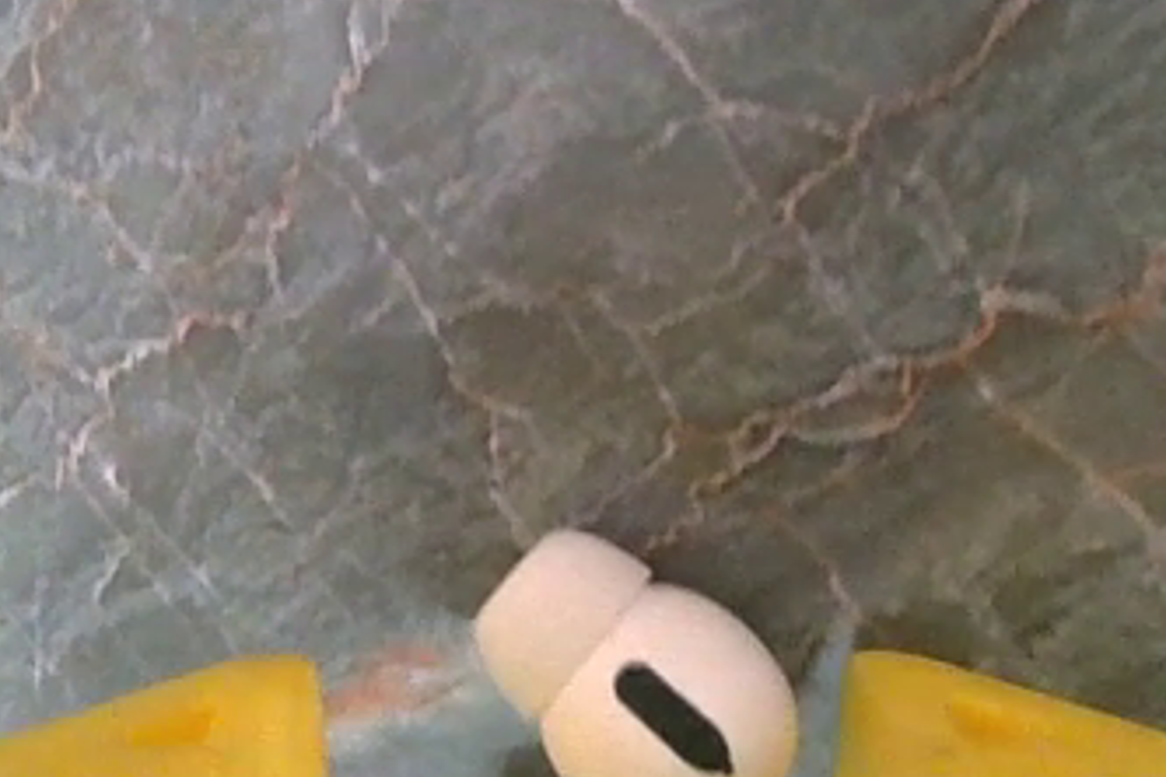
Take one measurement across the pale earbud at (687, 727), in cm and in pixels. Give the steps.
True span ≈ 1.8 cm
Edges: (534, 718), (796, 735)
Apparent span = √((796 − 534)² + (735 − 718)²) = 263 px
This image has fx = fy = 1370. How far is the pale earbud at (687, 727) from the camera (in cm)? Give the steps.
Distance = focal length × true span / apparent span = 1370 × 1.8 / 263 = 9.4 cm
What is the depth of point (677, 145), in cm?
8.6
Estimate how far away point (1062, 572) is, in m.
0.086
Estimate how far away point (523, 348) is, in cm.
9.4
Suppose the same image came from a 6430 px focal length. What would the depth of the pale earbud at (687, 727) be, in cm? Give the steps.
Distance = focal length × true span / apparent span = 6430 × 1.8 / 263 = 44.0 cm
